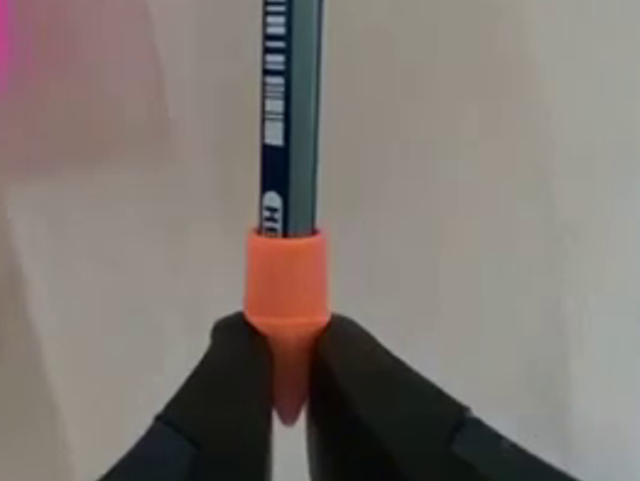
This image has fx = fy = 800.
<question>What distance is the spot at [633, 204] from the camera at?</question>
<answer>It's roughly 9.1 inches from the lens.</answer>
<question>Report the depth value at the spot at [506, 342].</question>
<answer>The depth is 9.2 inches.</answer>
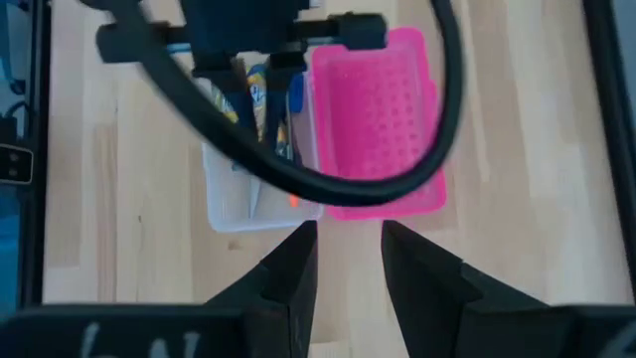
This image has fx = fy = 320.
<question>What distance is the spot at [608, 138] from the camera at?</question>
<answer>It's roughly 15.6 inches from the lens.</answer>
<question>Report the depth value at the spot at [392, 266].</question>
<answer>The depth is 3.6 inches.</answer>
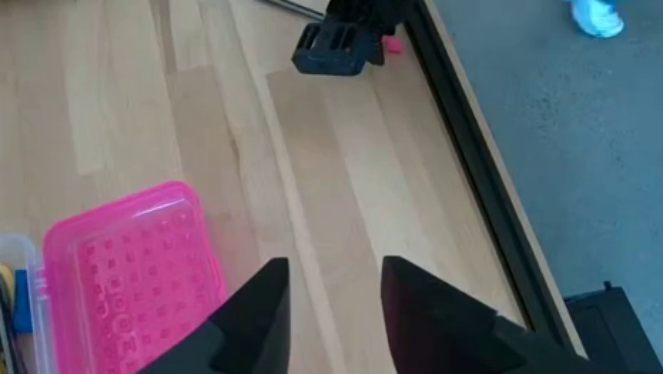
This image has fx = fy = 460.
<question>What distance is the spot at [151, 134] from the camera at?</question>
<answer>It's roughly 16.4 inches from the lens.</answer>
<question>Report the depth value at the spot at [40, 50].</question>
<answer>The depth is 17.3 inches.</answer>
